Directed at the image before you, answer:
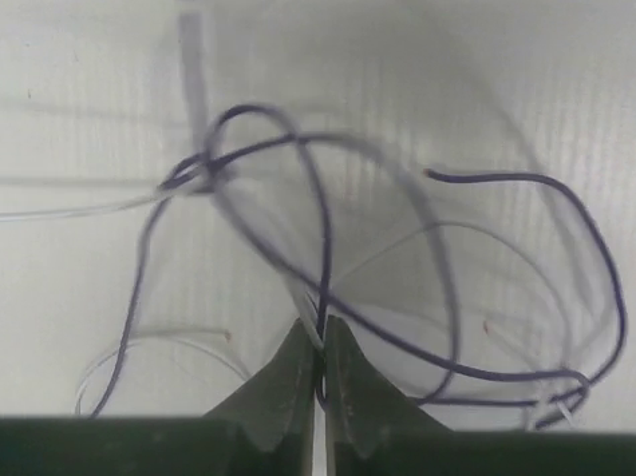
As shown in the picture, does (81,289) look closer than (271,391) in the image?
No

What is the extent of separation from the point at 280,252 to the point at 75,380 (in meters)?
0.10

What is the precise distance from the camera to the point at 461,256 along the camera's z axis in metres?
0.16

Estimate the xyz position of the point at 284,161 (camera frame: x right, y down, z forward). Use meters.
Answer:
(-0.010, -0.025, 0.171)

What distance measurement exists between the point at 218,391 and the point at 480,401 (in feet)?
0.30

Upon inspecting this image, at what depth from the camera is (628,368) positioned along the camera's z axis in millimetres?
155

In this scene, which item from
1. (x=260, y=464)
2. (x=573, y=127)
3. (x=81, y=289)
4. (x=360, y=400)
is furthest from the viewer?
(x=81, y=289)

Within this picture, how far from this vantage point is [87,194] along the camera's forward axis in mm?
188

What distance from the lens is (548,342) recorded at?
0.524 feet

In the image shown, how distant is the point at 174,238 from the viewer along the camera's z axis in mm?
183

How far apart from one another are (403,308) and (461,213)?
35mm

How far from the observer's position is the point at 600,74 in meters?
0.15

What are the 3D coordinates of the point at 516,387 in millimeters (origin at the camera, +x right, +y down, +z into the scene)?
(64, 47, 163)

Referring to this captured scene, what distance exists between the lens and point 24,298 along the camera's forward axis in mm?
199

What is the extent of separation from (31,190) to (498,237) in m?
0.16

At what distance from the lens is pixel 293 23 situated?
6.50 inches

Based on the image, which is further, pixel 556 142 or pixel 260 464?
pixel 556 142

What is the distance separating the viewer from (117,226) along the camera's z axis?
0.19 m

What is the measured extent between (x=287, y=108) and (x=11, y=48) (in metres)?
0.10

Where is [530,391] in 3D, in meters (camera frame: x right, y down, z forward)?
(0.068, 0.048, 0.162)

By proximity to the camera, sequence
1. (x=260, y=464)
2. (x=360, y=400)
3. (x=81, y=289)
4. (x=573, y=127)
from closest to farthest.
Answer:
1. (x=260, y=464)
2. (x=360, y=400)
3. (x=573, y=127)
4. (x=81, y=289)

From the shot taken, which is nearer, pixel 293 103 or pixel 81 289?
pixel 293 103

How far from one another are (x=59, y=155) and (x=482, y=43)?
145 mm
